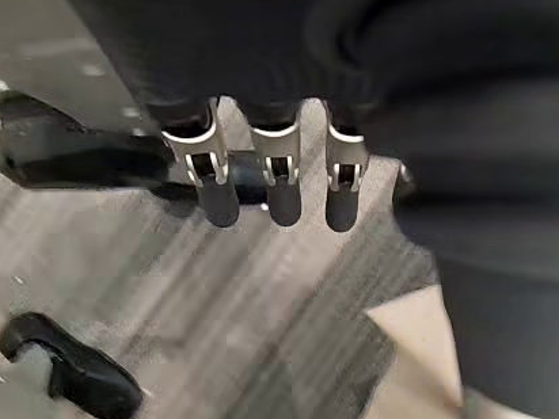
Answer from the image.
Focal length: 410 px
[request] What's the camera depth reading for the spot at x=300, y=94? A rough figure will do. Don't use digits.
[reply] seven centimetres
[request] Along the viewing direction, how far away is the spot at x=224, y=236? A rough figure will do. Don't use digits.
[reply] sixty-three centimetres
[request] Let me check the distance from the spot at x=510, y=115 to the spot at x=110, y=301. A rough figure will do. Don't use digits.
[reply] sixty-six centimetres
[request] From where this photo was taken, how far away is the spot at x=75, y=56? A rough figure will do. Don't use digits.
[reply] twenty-one centimetres
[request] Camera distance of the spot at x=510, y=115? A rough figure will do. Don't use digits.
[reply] four centimetres
